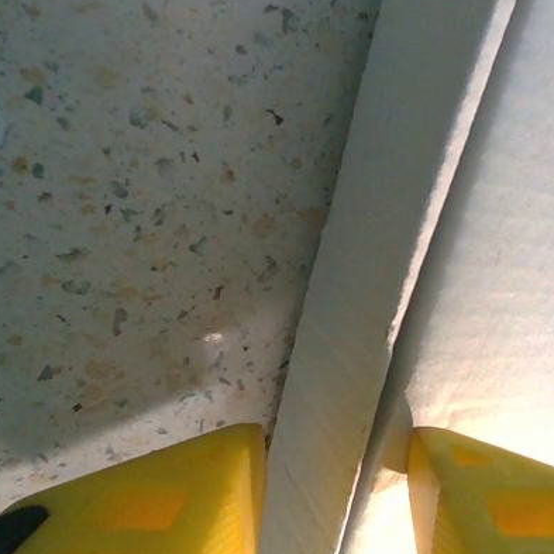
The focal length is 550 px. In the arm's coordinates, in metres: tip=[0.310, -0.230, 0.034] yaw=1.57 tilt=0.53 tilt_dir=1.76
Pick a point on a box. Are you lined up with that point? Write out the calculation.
Box: at (547, 272)
Going straight down, the gripper lands at: (313, 426)
Error right in the image ≈ 0.045 m
Error up in the image ≈ 0.024 m
Image right, in the arm's axes = (cos(yaw), sin(yaw)) = (cos(1.57), sin(1.57)) = (0.001, 1.000)
Image up, in the arm's axes = (-sin(yaw), cos(yaw)) = (-1.000, 0.001)
Move = error right · image right + error up · image up = 0.045 · (0.001, 1.000) + 0.024 · (-1.000, 0.001) = (-0.024, 0.045) m
New position = tip + move = (0.310, -0.230) + (-0.024, 0.045) = (0.286, -0.185) m
Length of the move = √((-0.024)² + 0.045²) = 0.051 m
Lined up (within 0.02 m)? 0.051 ≥ 0.02, so no
